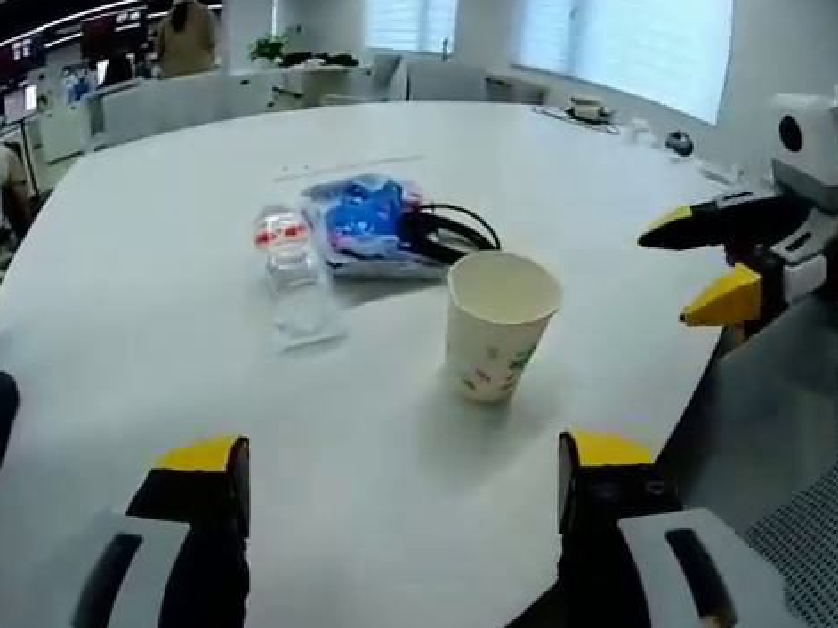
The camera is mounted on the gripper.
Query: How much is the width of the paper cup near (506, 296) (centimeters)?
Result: I'd say 5.5cm.
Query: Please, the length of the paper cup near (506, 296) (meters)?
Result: 0.094m, roughly.
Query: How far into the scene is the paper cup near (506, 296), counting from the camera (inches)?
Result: The depth is 9.4in.
